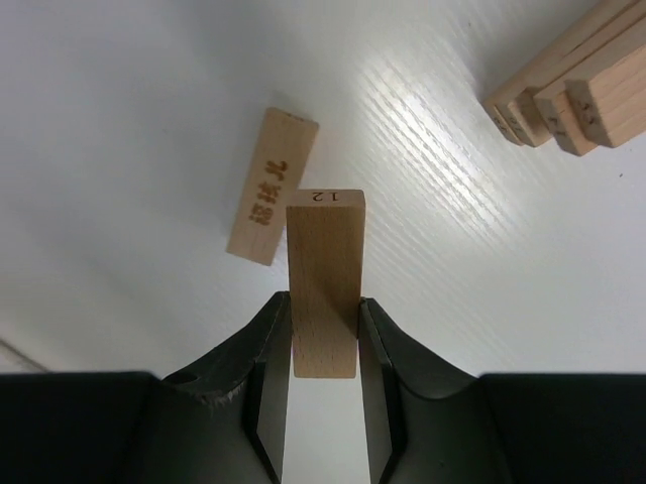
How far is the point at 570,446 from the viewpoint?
30mm

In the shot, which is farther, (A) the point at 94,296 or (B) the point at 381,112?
(A) the point at 94,296

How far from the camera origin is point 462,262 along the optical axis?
0.221 metres

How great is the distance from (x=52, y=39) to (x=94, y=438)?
209 millimetres

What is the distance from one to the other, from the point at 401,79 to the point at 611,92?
3.50 inches

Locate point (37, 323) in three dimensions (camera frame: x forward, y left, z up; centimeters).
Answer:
(23.8, 17.7, -4.6)

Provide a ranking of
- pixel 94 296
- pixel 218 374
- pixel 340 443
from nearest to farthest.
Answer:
1. pixel 218 374
2. pixel 94 296
3. pixel 340 443

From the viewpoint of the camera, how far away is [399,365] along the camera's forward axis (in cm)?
8.0

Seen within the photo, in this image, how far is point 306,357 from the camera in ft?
0.494

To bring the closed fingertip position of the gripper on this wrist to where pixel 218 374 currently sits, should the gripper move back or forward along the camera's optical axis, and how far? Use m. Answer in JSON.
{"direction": "back", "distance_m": 0.075}

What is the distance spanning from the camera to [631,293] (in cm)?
23.0

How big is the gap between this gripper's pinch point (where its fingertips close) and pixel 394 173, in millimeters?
85

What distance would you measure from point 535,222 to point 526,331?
0.236 ft

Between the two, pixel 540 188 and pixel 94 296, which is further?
pixel 94 296

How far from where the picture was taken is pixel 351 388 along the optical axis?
260mm

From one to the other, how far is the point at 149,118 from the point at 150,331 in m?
0.127

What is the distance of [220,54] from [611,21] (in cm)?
15.5

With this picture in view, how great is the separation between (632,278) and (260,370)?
23.8 centimetres

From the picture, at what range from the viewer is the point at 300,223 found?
125mm

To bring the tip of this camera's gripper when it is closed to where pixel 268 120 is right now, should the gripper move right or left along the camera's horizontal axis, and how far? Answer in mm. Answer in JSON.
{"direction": "left", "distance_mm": 25}

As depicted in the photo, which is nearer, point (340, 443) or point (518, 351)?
point (518, 351)

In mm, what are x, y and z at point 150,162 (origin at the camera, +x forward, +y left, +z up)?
(198, 90, 42)

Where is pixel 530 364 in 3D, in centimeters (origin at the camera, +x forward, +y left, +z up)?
(25.2, -12.8, -7.5)

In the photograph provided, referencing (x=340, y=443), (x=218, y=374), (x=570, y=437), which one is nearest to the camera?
(x=570, y=437)

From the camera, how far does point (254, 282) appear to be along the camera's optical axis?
8.94 inches

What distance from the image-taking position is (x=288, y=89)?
0.603 ft

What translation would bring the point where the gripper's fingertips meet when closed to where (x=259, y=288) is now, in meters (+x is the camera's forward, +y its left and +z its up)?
(0.080, 0.038, -0.003)
